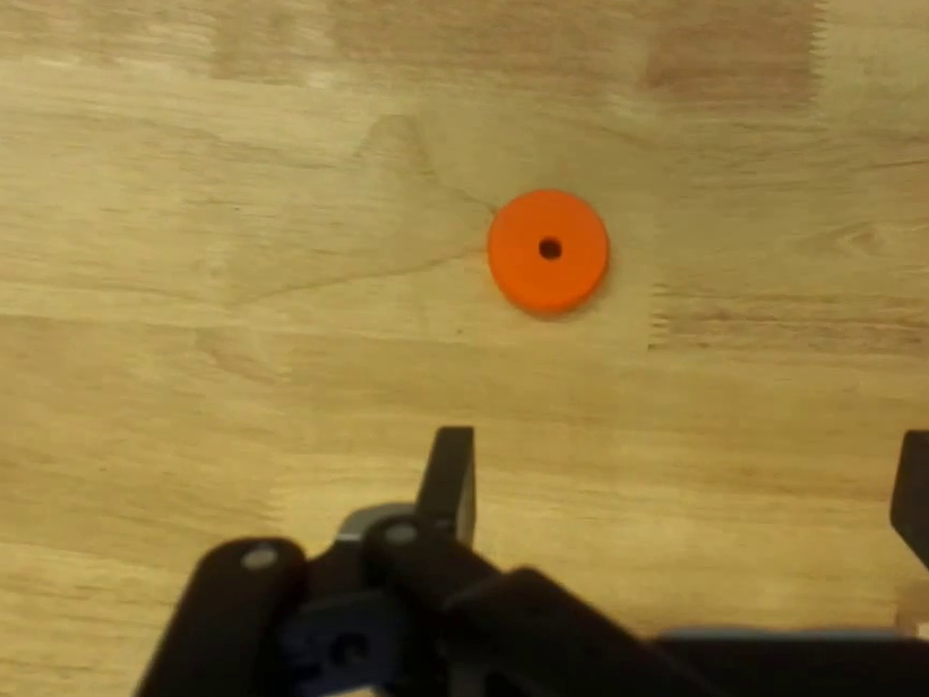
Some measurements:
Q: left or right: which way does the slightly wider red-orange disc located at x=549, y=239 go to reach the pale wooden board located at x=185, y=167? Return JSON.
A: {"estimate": "left"}
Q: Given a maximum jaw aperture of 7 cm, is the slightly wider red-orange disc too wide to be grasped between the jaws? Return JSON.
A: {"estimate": false}
